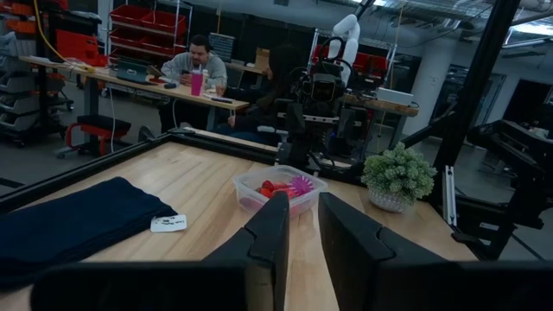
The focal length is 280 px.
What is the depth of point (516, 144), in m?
0.709
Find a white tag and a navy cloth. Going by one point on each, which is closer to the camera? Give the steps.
White tag: pixel (169, 224), depth ≈ 42.3 cm
Navy cloth: pixel (60, 230), depth ≈ 34.7 cm
Comparison: 34.7 < 42.3
Closer: navy cloth
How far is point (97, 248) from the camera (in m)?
0.344
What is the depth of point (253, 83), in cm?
521.5
